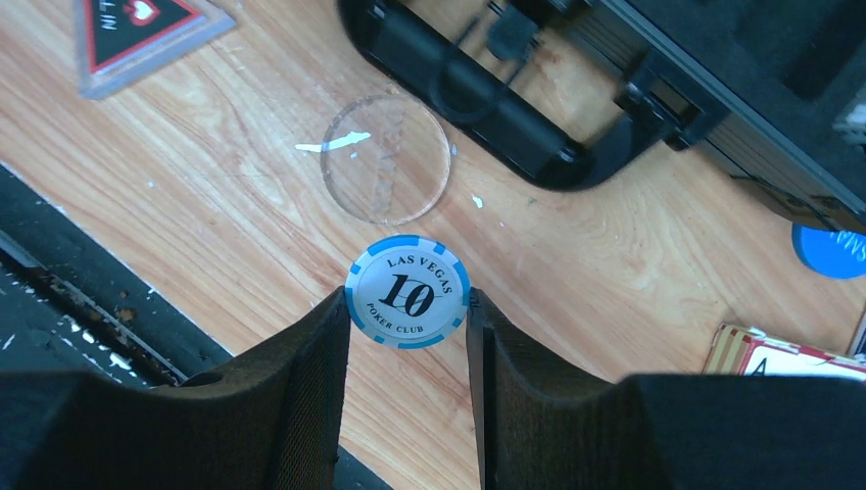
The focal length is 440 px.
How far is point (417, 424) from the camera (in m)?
0.224
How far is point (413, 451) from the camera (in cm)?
22.7
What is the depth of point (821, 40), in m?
0.154
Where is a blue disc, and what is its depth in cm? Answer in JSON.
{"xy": [831, 250], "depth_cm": 21.5}
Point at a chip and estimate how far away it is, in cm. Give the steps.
Pixel: (406, 281)
Edge pixels: (345, 291), (469, 291)
Apparent size = 469 - 345 = 124 px
Actual size ≈ 3.8 cm
Depth = focal length × actual size / apparent size = 440 × 3.8 / 124 = 13.5 cm
